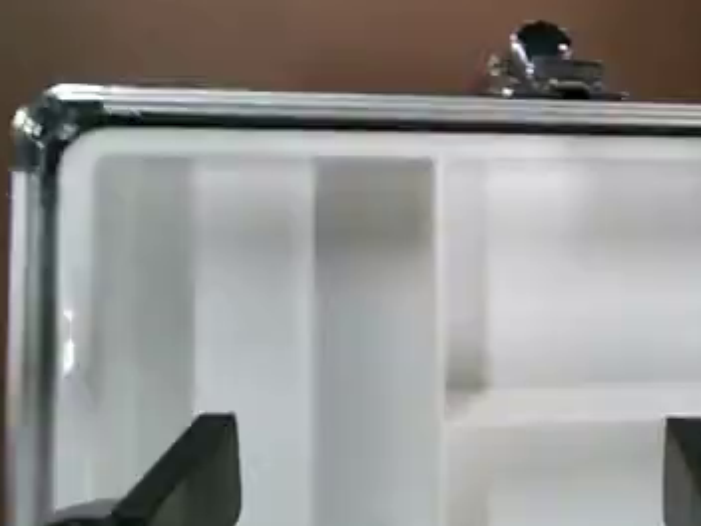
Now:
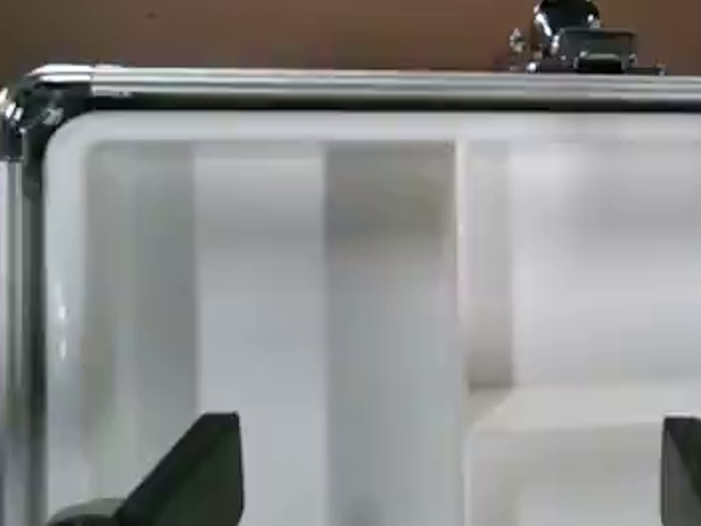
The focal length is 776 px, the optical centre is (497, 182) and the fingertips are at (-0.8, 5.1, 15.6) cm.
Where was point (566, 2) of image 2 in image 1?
[541, 31]
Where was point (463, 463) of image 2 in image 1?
[439, 459]
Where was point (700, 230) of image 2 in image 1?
[665, 244]
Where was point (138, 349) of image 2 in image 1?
[137, 351]
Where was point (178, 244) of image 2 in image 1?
[177, 250]
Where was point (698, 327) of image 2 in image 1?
[662, 334]
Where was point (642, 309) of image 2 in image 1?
[610, 317]
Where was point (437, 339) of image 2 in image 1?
[418, 342]
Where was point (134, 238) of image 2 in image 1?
[136, 244]
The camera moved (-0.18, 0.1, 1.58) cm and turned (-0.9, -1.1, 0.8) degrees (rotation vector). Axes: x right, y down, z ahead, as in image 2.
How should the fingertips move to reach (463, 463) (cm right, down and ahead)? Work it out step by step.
Match in image 1: (439, 459)
Lens distortion: small
With the camera's turn undone = (439, 459) rotated by (0.9, 1.1, -0.8) degrees = (458, 446)
Parallax in y = 446 - 463 = -17 px
Pixels from centre = 446 - 182 = 264 px
Depth = (focal length × move down - pixels from centre × move ahead) / parallax = (776 × 0.1 - 264 × 1.58) / (-17) = (77.6 - 417.12) / (-17) = -339.52 / (-17) = 20.0 cm
Right of the camera = (x - centre x) × depth / focal length = (463 - 497) × 20.0 / 776 = -0.9 cm
Down from the camera = (y - centre y) × depth / focal length = (463 - 182) × 20.0 / 776 = 7.2 cm
Offset = (right, down, depth) - fingertips = (-0.9, 7.2, 20.0) - (-0.8, 5.1, 15.6) = (-0.1, 2.1, 4.4) cm
Is that point where the fingertips would close? no
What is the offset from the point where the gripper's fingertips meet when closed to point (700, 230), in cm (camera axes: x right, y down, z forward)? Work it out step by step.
Match in image 1: (665, 244)
Lens distortion: small
With the camera's turn undone = (665, 244) rotated by (0.9, 1.1, -0.8) degrees = (681, 230)
Parallax in x = 681 - 700 = -19 px
Pixels from centre = 681 - 497 = 184 px
Depth = (focal length × move right - pixels from centre × move ahead) / parallax = (776 × (-0.18) - 184 × 1.58) / (-19) = (-139.68 - 290.72) / (-19) = -430.4 / (-19) = 22.7 cm
Right of the camera = (x - centre x) × depth / focal length = (700 - 497) × 22.7 / 776 = 5.9 cm
Down from the camera = (y - centre y) × depth / focal length = (230 - 182) × 22.7 / 776 = 1.4 cm
Offset = (right, down, depth) - fingertips = (5.9, 1.4, 22.7) - (-0.8, 5.1, 15.6) = (6.7, -3.7, 7.1) cm
Is that point where the fingertips would close? no
